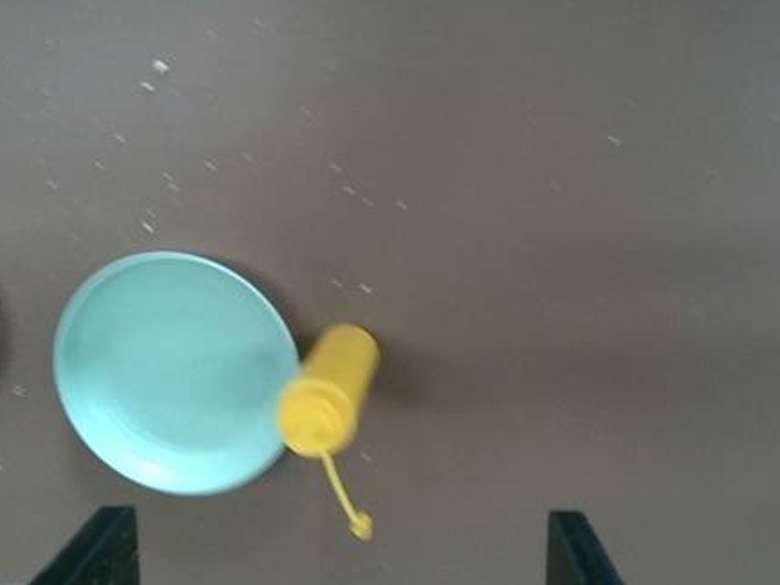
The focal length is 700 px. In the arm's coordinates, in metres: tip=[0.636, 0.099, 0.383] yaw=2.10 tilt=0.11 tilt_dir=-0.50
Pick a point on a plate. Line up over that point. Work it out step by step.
Plate: pixel (177, 360)
Spot straight below the gripper: (422, 265)
Offset right in the picture ≈ -0.200 m
Offset up in the picture ≈ -0.078 m
Picture right, in the arm's axes = (cos(yaw), sin(yaw)) = (cos(2.10), sin(2.10)) = (-0.505, 0.863)
Picture up, in the arm's axes = (-sin(yaw), cos(yaw)) = (-0.863, -0.505)
Move = offset right × picture right + offset up × picture up = -0.200 × (-0.505, 0.863) + (-0.078) × (-0.863, -0.505) = (0.168, -0.133) m
Goal = tip + move = (0.636, 0.099) + (0.168, -0.133) = (0.804, -0.034) m
Length of the move = √(0.168² + (-0.133)²) = 0.214 m
Lined up before the move (within 0.02 m)? 0.214 ≥ 0.02, so no
